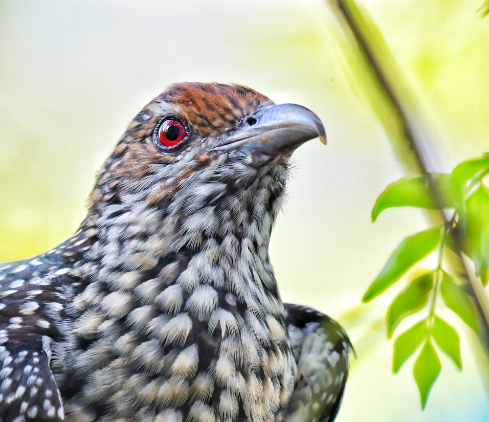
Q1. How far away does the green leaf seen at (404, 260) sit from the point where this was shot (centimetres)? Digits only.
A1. 25.0

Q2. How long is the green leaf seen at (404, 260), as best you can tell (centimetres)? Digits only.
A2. 3.3

